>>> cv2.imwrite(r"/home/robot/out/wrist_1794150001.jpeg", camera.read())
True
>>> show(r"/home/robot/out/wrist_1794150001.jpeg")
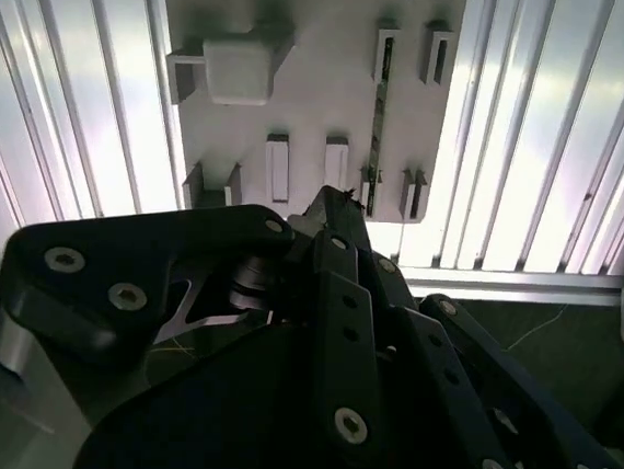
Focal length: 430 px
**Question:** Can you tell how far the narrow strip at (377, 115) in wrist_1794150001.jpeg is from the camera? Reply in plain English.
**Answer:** The narrow strip at (377, 115) in wrist_1794150001.jpeg has a depth from the camera of 33.3 cm.

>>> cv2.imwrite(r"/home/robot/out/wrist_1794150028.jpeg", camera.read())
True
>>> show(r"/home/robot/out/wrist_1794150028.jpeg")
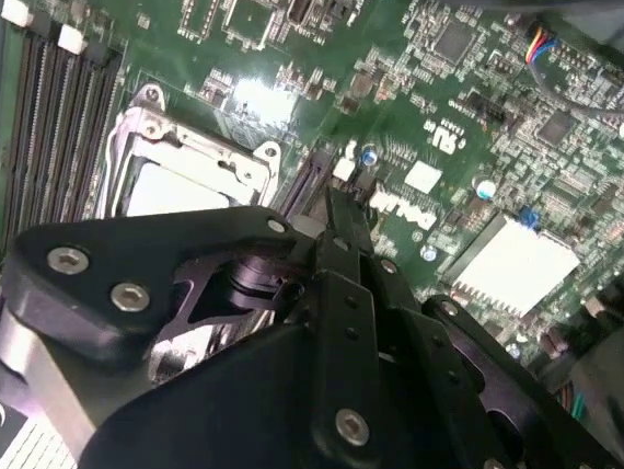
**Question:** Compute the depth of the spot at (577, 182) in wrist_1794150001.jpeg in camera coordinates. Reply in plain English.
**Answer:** Measured from the camera, the spot at (577, 182) in wrist_1794150001.jpeg is 36.7 cm away.

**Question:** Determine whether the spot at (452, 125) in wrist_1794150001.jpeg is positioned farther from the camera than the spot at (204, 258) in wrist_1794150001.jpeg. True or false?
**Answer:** true

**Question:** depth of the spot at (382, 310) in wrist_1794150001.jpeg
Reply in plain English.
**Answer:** The estimated depth of the spot at (382, 310) in wrist_1794150001.jpeg from the camera is 10.8 cm.

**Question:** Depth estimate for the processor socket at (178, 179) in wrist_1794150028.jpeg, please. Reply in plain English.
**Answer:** Relative to the camera, the processor socket at (178, 179) in wrist_1794150028.jpeg sits at a depth of 19.8 cm.

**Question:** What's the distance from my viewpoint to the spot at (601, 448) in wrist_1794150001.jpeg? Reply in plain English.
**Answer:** The z-distance from the camera to the spot at (601, 448) in wrist_1794150001.jpeg is 8.8 cm.

